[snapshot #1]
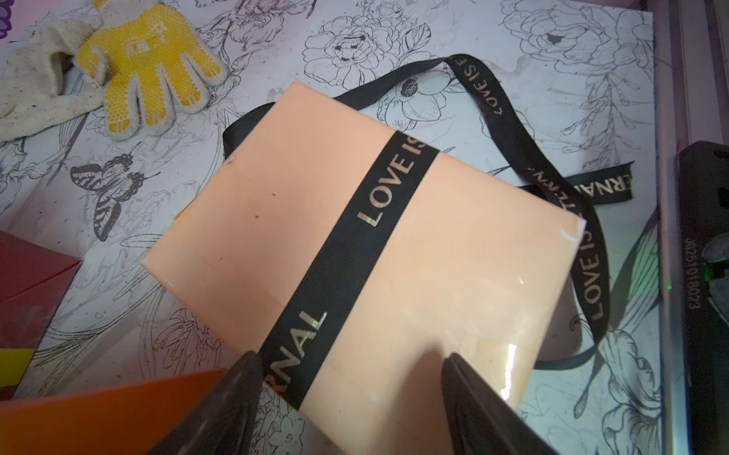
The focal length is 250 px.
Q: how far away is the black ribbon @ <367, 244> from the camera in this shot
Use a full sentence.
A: The black ribbon @ <367, 244> is at a depth of 0.11m.
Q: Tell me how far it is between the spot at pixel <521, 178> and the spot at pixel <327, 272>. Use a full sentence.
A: Going straight from the spot at pixel <521, 178> to the spot at pixel <327, 272> covers 0.17m.
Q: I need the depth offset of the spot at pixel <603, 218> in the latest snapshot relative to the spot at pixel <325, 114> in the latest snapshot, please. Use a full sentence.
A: From the viewpoint, the spot at pixel <603, 218> in the latest snapshot is farther than the spot at pixel <325, 114> in the latest snapshot by approximately 0.03m.
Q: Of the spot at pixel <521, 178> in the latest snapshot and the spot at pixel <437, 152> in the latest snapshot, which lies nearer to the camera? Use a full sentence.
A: In the comparison between the spot at pixel <521, 178> in the latest snapshot and the spot at pixel <437, 152> in the latest snapshot, the closer to the camera is the spot at pixel <437, 152> in the latest snapshot.
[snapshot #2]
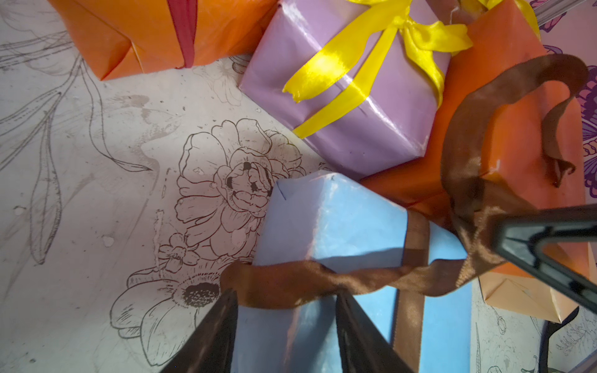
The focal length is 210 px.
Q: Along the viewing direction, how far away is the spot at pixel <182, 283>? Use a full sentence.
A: The spot at pixel <182, 283> lies at roughly 0.14m from the camera.
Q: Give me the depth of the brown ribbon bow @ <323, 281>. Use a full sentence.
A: The brown ribbon bow @ <323, 281> sits 0.09m from the camera.
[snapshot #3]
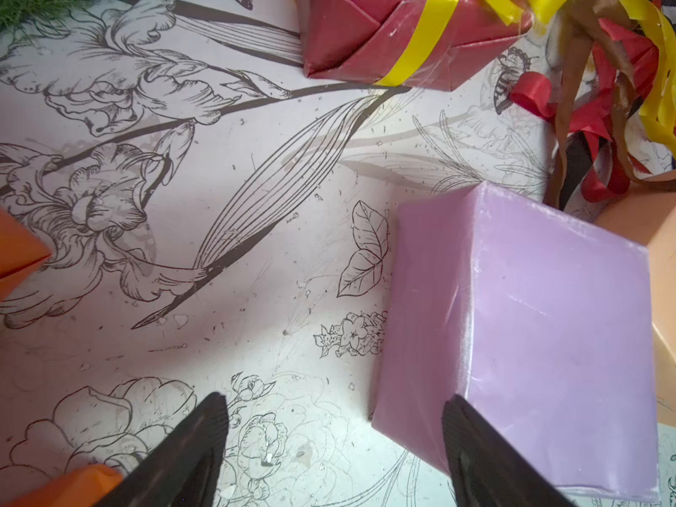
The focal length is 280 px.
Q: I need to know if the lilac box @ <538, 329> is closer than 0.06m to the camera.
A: no
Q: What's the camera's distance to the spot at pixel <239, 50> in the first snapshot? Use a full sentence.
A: Measured from the camera, the spot at pixel <239, 50> in the first snapshot is 0.28m away.
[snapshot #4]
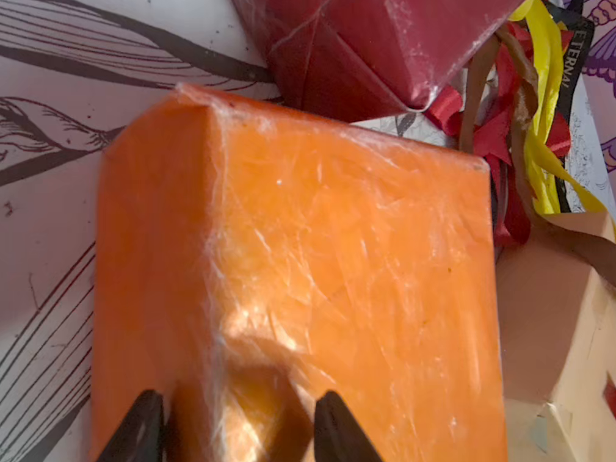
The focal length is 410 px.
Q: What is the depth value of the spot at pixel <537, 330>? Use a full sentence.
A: The range from the camera to the spot at pixel <537, 330> is 0.28m.
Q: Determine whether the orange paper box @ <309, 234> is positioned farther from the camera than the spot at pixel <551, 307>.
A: no
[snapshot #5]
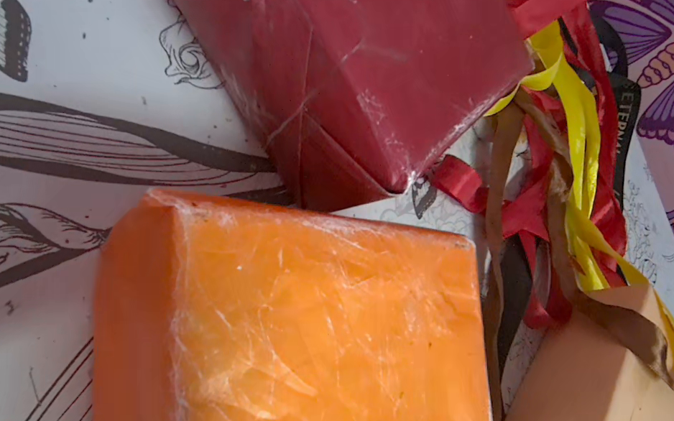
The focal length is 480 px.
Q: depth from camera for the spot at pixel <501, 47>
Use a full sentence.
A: The spot at pixel <501, 47> sits 0.26m from the camera.
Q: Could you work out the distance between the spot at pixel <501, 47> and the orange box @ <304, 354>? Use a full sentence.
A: Measured in 3D, the distance from the spot at pixel <501, 47> to the orange box @ <304, 354> is 0.19m.
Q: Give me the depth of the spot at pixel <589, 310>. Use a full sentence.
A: In camera coordinates, the spot at pixel <589, 310> has a depth of 0.34m.
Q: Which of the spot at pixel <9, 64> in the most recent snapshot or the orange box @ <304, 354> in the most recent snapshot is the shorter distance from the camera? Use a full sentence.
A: Between the spot at pixel <9, 64> in the most recent snapshot and the orange box @ <304, 354> in the most recent snapshot, the one that comes first in depth is the orange box @ <304, 354> in the most recent snapshot.
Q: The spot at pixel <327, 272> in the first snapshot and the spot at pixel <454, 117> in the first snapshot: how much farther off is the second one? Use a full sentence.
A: Subtracting the depth of the spot at pixel <327, 272> in the first snapshot from that of the spot at pixel <454, 117> in the first snapshot gives 0.11m.
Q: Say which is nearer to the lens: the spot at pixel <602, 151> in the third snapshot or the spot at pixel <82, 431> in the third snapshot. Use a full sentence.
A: For the spot at pixel <602, 151> in the third snapshot versus the spot at pixel <82, 431> in the third snapshot, closer to the camera is the spot at pixel <82, 431> in the third snapshot.
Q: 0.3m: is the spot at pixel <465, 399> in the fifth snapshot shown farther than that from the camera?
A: no
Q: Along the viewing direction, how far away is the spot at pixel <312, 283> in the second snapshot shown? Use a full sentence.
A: The z-distance from the camera to the spot at pixel <312, 283> in the second snapshot shown is 0.09m.
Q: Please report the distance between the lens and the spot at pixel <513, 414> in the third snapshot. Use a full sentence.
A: Measured from the camera, the spot at pixel <513, 414> in the third snapshot is 0.13m away.
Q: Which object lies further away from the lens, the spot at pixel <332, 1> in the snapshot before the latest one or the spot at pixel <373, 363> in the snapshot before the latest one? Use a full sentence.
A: Of the spot at pixel <332, 1> in the snapshot before the latest one and the spot at pixel <373, 363> in the snapshot before the latest one, the one with the larger depth is the spot at pixel <332, 1> in the snapshot before the latest one.
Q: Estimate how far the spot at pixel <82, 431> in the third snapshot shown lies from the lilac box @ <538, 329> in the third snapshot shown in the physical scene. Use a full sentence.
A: The segment joining the lilac box @ <538, 329> in the third snapshot shown and the spot at pixel <82, 431> in the third snapshot shown has a length of 0.23m.
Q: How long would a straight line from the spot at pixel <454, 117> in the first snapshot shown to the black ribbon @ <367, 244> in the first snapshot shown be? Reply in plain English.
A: Straight-line distance, the spot at pixel <454, 117> in the first snapshot shown to the black ribbon @ <367, 244> in the first snapshot shown: 0.17m.
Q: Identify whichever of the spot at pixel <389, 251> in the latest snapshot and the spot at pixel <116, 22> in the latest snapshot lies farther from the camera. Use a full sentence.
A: Between the spot at pixel <389, 251> in the latest snapshot and the spot at pixel <116, 22> in the latest snapshot, the greater distance from the camera belongs to the spot at pixel <116, 22> in the latest snapshot.
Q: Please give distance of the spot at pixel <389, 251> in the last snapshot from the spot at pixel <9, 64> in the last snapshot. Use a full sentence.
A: The spot at pixel <389, 251> in the last snapshot and the spot at pixel <9, 64> in the last snapshot are 0.16m apart.
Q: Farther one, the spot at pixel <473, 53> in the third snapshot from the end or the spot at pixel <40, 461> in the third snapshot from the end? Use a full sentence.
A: Seen from the camera, of the spot at pixel <473, 53> in the third snapshot from the end and the spot at pixel <40, 461> in the third snapshot from the end the further one is the spot at pixel <473, 53> in the third snapshot from the end.
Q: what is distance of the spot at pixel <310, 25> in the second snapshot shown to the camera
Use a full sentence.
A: The image puts the spot at pixel <310, 25> in the second snapshot shown at a depth of 0.12m.
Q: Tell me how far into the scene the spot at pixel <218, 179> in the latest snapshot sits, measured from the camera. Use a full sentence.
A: The estimated depth of the spot at pixel <218, 179> in the latest snapshot from the camera is 0.23m.
